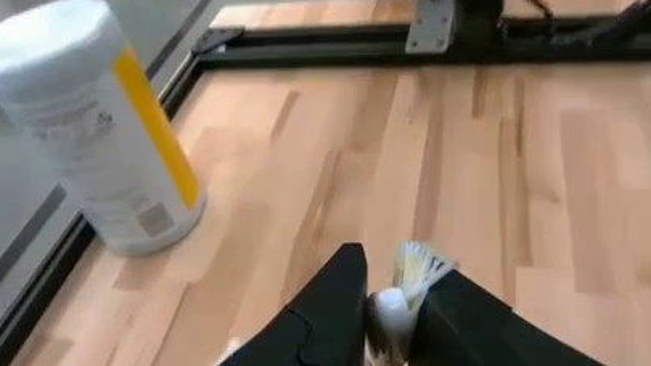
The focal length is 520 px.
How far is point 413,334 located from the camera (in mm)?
91

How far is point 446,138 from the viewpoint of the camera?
1.736ft

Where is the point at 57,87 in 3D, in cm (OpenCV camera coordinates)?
(-19.0, -6.8, 36.8)

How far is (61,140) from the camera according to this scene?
398mm

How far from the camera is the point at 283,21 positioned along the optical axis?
74.9 centimetres

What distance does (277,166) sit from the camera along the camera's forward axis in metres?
0.55

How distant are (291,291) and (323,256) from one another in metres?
0.04

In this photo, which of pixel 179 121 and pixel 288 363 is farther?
pixel 179 121

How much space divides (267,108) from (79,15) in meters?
0.26

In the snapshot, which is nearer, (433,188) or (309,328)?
(309,328)

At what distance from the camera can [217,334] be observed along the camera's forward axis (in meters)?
0.42

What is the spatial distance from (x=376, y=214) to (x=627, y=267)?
206mm

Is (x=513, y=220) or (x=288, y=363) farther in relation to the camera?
(x=513, y=220)

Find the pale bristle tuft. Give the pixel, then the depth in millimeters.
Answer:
(420,268), 92 millimeters

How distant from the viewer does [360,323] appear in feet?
0.26

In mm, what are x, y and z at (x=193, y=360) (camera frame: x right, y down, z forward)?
(-104, 140, 412)

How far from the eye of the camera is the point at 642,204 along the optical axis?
16.89 inches

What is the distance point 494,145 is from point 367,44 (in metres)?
0.24
